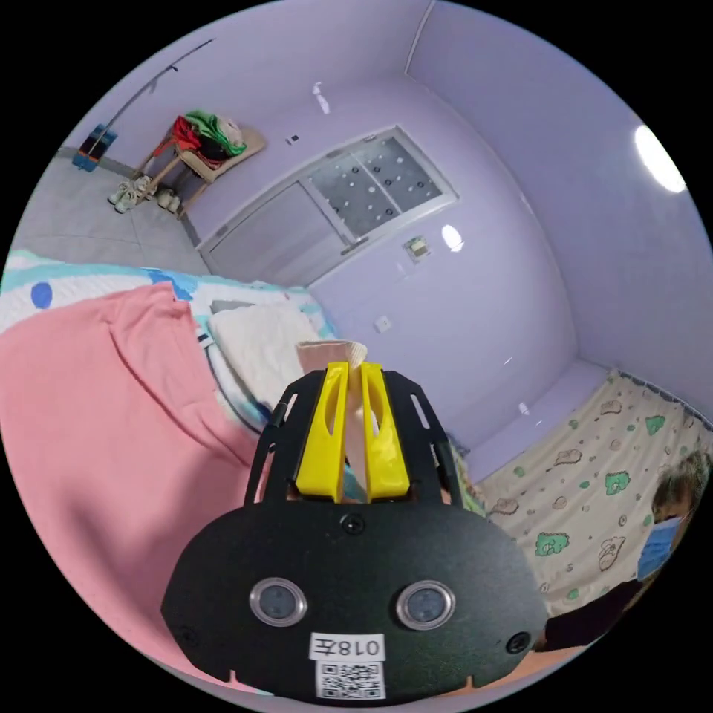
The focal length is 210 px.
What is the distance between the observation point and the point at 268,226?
1497mm

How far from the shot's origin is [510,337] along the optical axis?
70.03 inches

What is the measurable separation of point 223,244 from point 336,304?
4.068 feet

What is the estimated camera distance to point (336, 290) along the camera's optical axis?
5.452ft

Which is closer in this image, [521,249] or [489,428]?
[521,249]

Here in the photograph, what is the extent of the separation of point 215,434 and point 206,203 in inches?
92.63

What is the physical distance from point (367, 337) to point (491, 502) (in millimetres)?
1878

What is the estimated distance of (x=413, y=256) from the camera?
159.3cm

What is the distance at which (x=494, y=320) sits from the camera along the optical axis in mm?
1735

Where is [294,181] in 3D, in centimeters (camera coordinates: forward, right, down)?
(137.2, -57.3, -159.3)

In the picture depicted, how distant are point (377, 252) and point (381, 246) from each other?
67mm

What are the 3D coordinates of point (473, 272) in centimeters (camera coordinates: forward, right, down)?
(162.0, 102.5, -80.9)

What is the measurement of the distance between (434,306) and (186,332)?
178.5cm

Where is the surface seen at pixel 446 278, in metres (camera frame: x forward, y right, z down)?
(1.637, 0.756, -0.734)

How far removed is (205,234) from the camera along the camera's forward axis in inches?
56.01

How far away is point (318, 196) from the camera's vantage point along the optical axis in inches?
56.72

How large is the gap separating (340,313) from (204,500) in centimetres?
166.8

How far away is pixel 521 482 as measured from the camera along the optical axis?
1354 millimetres

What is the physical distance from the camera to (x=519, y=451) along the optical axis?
1660 millimetres
